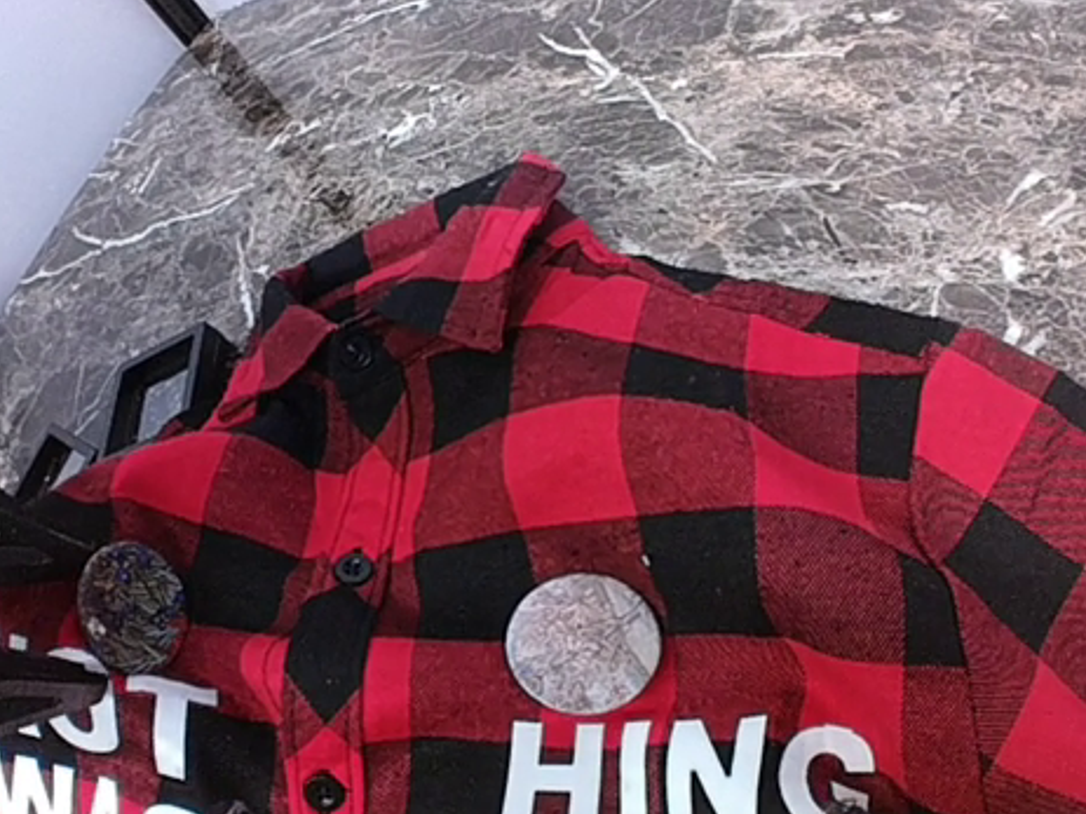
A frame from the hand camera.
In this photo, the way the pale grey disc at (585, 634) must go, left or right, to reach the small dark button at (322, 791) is left.
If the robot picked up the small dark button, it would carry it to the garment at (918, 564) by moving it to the right in the frame.
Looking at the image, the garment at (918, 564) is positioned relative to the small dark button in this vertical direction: up.
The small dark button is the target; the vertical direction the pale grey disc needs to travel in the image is down.
